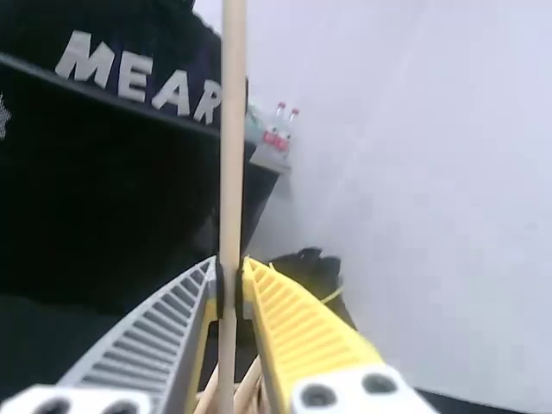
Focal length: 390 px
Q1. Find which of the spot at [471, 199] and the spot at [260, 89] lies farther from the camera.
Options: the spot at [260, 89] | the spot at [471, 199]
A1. the spot at [260, 89]

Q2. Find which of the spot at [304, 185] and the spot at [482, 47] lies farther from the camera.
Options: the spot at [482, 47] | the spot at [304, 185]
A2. the spot at [304, 185]

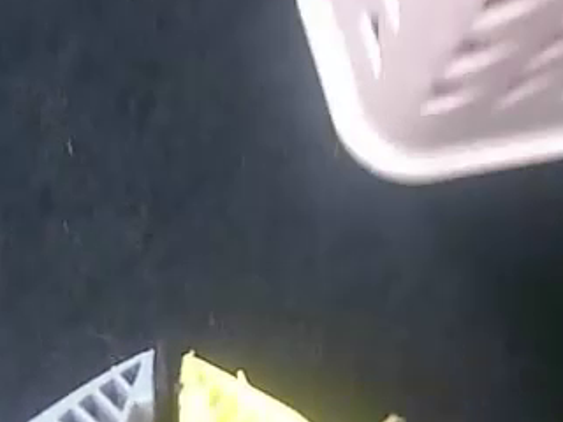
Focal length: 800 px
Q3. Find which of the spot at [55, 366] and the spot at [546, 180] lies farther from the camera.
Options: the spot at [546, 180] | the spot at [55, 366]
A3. the spot at [546, 180]

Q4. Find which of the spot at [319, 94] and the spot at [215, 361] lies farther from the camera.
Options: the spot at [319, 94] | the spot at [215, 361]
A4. the spot at [319, 94]

